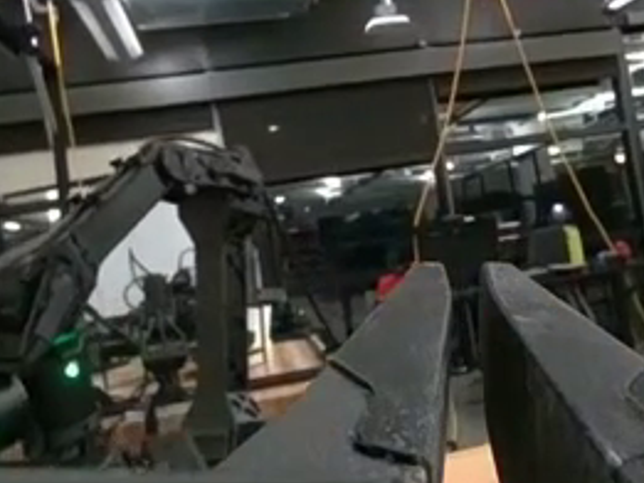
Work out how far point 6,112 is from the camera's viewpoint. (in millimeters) Maybe 4588 millimeters.
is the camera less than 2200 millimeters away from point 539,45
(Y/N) N
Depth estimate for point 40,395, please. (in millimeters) I'd say 592 millimeters.
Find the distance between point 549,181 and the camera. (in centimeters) Point 549,181 sits about 507.3 centimeters away.
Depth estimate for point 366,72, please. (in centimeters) That's 519.8 centimeters.
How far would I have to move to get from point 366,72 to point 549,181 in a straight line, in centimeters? They're about 138.2 centimeters apart.
